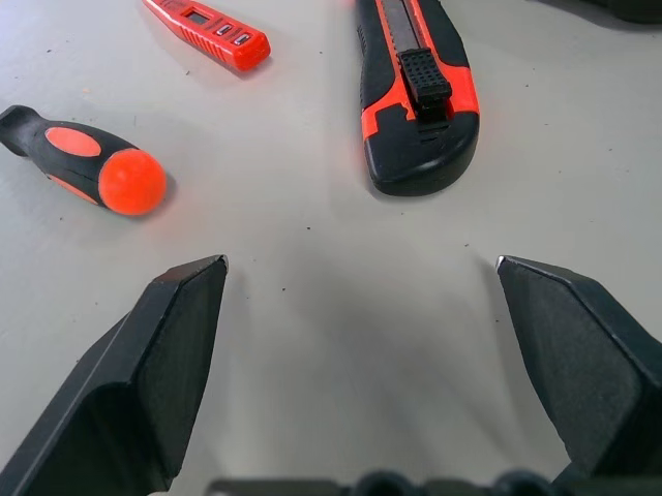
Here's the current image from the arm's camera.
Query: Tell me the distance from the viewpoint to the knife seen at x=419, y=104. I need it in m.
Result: 0.127 m
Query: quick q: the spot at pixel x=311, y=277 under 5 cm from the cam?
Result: Nope
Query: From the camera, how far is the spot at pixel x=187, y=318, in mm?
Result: 75 mm
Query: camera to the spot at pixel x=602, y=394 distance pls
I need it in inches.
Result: 2.6 in
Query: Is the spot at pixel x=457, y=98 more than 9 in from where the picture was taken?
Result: Nope
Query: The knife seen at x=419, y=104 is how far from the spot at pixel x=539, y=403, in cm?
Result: 9.0 cm
